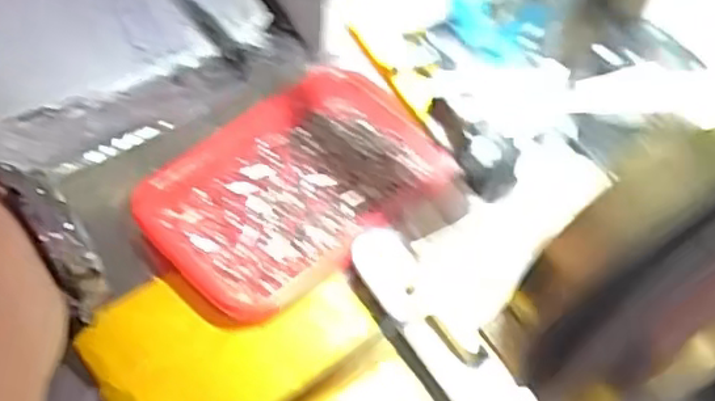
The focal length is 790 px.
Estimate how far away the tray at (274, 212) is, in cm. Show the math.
Edges: (171, 272), (404, 107)
Actual span: about 16.0 cm
Apparent span = sqrt((404 - 171)^2 + (272 - 107)^2) = 286 px
Depth = focal length * actual span / apparent span = 790 * 16.0 / 286 = 44.2 cm
